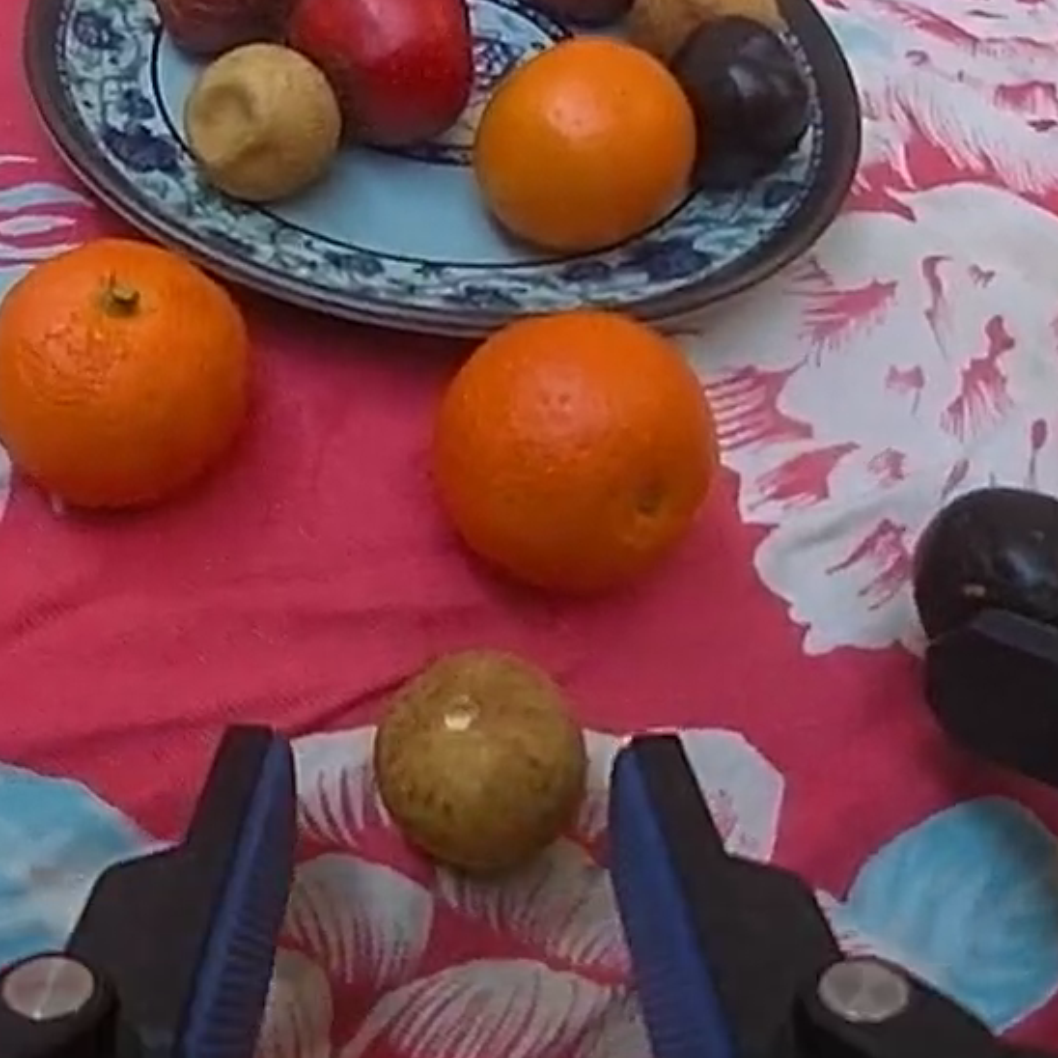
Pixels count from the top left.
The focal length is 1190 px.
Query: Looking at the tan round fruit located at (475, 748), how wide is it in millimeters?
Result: 22 millimetres
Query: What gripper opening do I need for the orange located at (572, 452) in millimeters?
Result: 33 millimetres
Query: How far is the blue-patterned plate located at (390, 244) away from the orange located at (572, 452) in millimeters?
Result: 61 millimetres
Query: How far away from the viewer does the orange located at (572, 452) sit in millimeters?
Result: 134 millimetres
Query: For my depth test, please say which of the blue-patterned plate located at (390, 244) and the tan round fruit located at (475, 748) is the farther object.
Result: The blue-patterned plate
